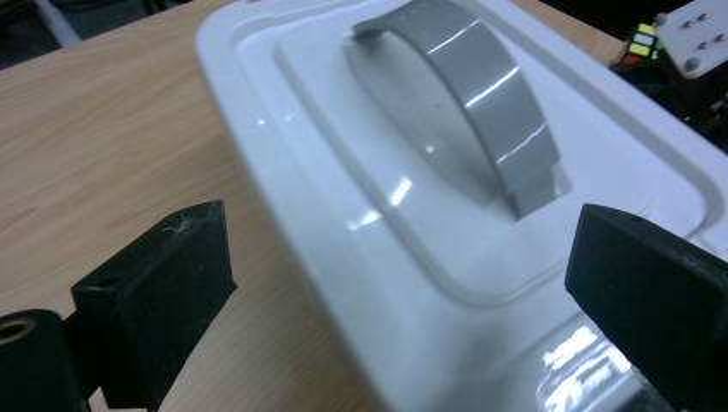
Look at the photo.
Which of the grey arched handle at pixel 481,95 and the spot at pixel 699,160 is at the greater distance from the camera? The spot at pixel 699,160 is the more distant one.
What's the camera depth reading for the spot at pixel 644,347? Somewhere near 7.1 cm.
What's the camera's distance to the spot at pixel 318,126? Looks like 17.6 cm.
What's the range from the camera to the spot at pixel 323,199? The spot at pixel 323,199 sits about 14.9 cm away.
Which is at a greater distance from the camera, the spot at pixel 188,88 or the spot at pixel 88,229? The spot at pixel 188,88 sits farther back.
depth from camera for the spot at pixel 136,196 Estimated at 29.3 cm.
